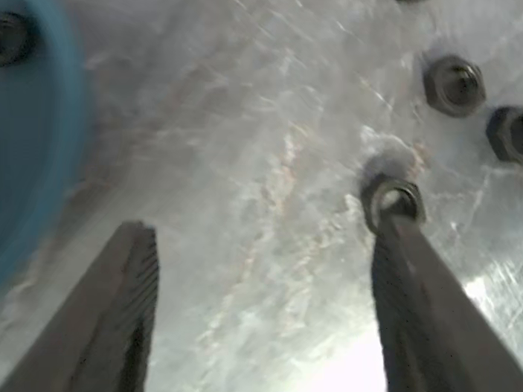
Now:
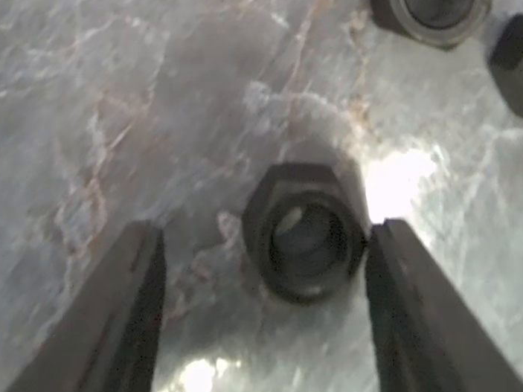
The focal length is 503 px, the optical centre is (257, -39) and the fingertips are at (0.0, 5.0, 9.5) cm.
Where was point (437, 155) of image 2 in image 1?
[458, 178]
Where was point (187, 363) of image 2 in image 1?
[326, 275]
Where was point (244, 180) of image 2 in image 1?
[360, 178]
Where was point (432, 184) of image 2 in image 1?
[456, 194]
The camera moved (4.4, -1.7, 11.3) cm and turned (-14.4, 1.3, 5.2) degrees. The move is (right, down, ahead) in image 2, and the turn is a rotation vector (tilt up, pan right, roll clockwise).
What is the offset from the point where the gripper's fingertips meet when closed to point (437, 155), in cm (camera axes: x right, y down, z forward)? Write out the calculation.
In image 1: (458, 178)
Lens distortion: small, but non-square pixels can throw off triangulation
Estimated depth: about 10.7 cm
Right of the camera: about 3.8 cm
Down from the camera: about 3.9 cm
Offset = (right, down, depth) - fingertips = (3.8, 3.9, 10.7) - (0.0, 5.0, 9.5) = (3.8, -1.1, 1.2) cm
Between the fingers? no
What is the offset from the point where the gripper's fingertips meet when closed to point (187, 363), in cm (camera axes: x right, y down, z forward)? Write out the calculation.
In image 1: (326, 275)
Lens distortion: small
With the camera's turn undone = (326, 275) rotated by (14.4, -1.3, -5.2) degrees = (327, 114)
Shift in y = 114 - 363 = -249 px
Pixels from centre = 114 - (-39) = 153 px
Depth = (focal length * move down - pixels from centre * move ahead) / shift = (503 * (-1.7) - 153 * 11.3) / (-249) = (-855.1 - 1728.9) / (-249) = -2584 / (-249) = 10.4 cm
Right of the camera: about -1.5 cm
Down from the camera: about 7.8 cm
Offset = (right, down, depth) - fingertips = (-1.5, 7.8, 10.4) - (0.0, 5.0, 9.5) = (-1.5, 2.8, 0.9) cm
Between the fingers? no
